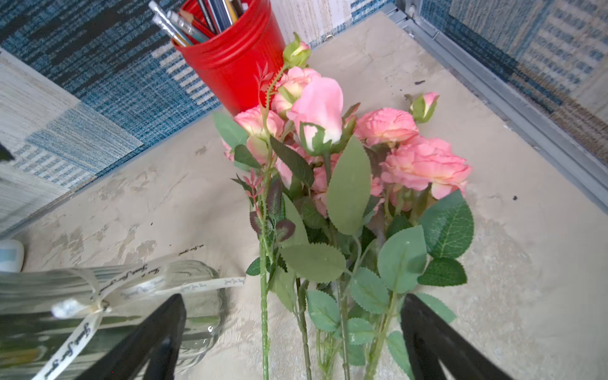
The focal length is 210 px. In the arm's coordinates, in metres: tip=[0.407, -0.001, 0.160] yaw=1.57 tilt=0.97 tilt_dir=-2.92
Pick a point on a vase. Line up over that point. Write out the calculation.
Vase: pixel (184, 323)
Where the gripper would land: (337, 308)
Gap right in the image ≈ -0.053 m
Gap up in the image ≈ -0.006 m
Image right, in the arm's axes = (cos(yaw), sin(yaw)) = (cos(1.57), sin(1.57)) = (0.001, 1.000)
Image up, in the arm's axes = (-sin(yaw), cos(yaw)) = (-1.000, 0.001)
Move = gap right * image right + gap up * image up = -0.053 * (0.001, 1.000) + (-0.006) * (-1.000, 0.001) = (0.006, -0.053) m
Target = tip + move = (0.407, -0.001) + (0.006, -0.053) = (0.413, -0.054) m
Length of the move = sqrt(0.006^2 + (-0.053)^2) = 0.053 m
Lined up before moving (within 0.02 m)? 0.053 >= 0.02, so no
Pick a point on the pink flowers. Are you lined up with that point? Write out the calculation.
Pink flowers: pixel (328, 111)
Where the gripper would land: (337, 308)
Gap right in the image ≈ 0.012 m (measured in the arm's xy plane; from this camera angle, the point appears left of the landing spot)
Gap up in the image ≈ 0.140 m
Image right, in the arm's axes = (cos(yaw), sin(yaw)) = (cos(1.57), sin(1.57)) = (0.001, 1.000)
Image up, in the arm's axes = (-sin(yaw), cos(yaw)) = (-1.000, 0.001)
Move = gap right * image right + gap up * image up = 0.012 * (0.001, 1.000) + 0.140 * (-1.000, 0.001) = (-0.140, 0.012) m
Target = tip + move = (0.407, -0.001) + (-0.140, 0.012) = (0.267, 0.011) m
Length of the move = sqrt((-0.140)^2 + 0.012^2) = 0.141 m
Lined up (within 0.02 m)? 0.141 >= 0.02, so no
